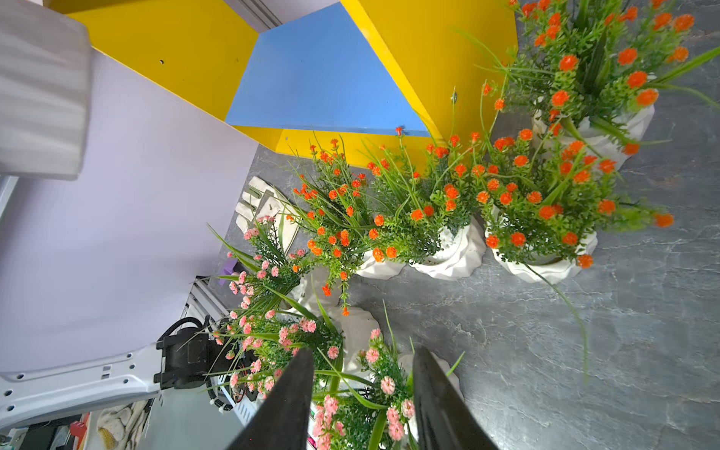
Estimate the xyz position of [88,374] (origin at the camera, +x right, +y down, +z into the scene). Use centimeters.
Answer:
(-39.5, 20.3, 37.9)

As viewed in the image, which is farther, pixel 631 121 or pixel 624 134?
pixel 631 121

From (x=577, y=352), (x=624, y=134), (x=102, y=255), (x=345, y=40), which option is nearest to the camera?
(x=624, y=134)

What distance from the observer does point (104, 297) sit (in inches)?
23.77

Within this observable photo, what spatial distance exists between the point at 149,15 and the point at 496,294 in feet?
2.126

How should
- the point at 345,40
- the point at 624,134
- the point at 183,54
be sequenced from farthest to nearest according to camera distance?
the point at 183,54, the point at 345,40, the point at 624,134

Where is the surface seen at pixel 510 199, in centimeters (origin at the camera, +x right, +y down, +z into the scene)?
(10.6, -1.7, 17.9)

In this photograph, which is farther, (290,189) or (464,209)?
(290,189)

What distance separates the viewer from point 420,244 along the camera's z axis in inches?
9.46

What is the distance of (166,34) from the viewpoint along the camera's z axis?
1.407 feet

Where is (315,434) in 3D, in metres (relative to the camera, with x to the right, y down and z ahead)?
(-0.033, 0.145, 0.193)

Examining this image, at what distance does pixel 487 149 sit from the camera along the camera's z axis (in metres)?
0.211

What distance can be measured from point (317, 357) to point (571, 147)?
10.37 inches

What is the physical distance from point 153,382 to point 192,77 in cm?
49.4

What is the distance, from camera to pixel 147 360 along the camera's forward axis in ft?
1.373

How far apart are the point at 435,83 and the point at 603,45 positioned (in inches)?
4.24

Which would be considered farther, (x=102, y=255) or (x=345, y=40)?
(x=102, y=255)

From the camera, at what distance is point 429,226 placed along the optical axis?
220 millimetres

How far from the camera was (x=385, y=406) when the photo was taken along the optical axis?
0.212 metres

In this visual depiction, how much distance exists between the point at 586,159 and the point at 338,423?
247 millimetres

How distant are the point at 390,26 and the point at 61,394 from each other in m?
0.578

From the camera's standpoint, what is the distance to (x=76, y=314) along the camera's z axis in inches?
22.84

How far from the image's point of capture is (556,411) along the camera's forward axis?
0.254 m
